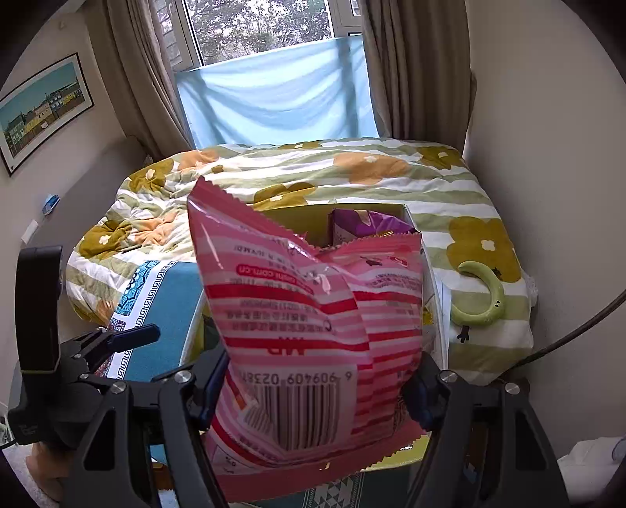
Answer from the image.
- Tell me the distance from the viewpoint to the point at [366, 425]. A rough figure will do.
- 7 cm or so.
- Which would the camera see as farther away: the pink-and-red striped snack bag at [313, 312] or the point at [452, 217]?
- The point at [452, 217], I'd say.
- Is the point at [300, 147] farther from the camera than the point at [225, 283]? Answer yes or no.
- Yes
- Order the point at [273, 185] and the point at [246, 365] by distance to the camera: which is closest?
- Closer: the point at [246, 365]
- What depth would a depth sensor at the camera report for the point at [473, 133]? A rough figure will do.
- It's roughly 89 cm from the lens.
